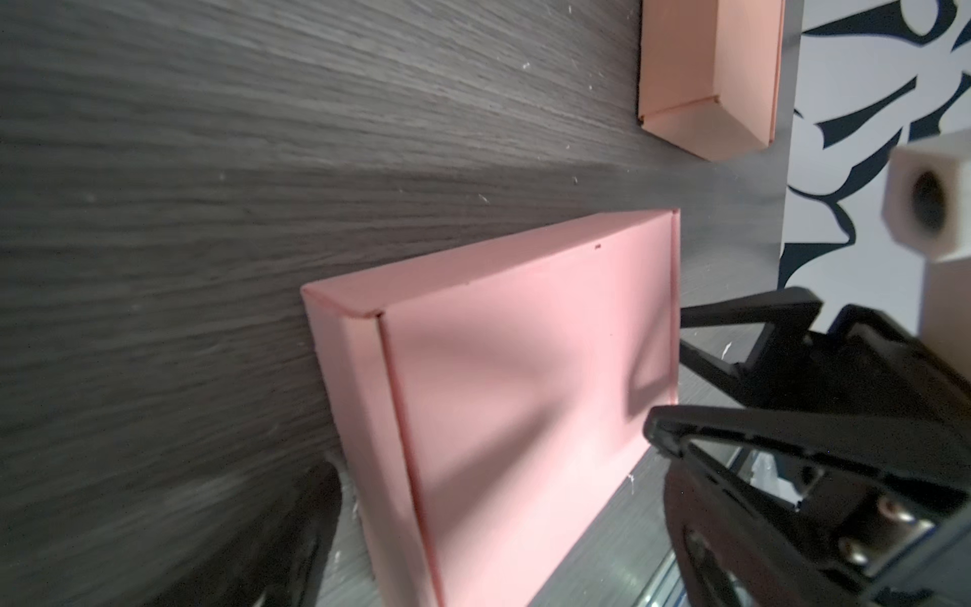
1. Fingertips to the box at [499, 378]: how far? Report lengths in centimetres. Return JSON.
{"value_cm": 3.0}
